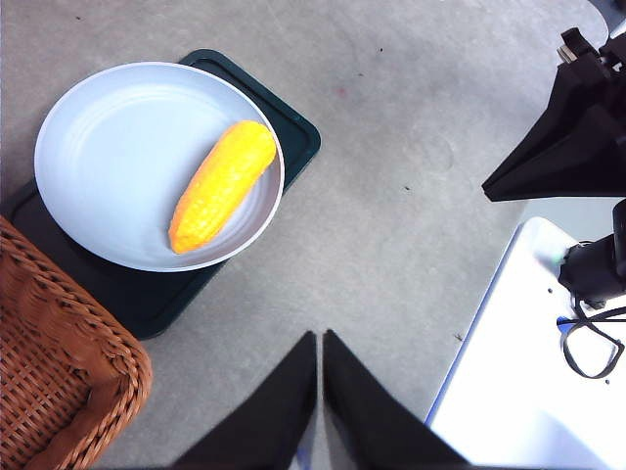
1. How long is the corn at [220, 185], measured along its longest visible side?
5.5 in
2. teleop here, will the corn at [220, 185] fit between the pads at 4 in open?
yes
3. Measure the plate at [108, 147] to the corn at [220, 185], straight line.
4.5 in
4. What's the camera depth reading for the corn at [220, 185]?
14.7 in
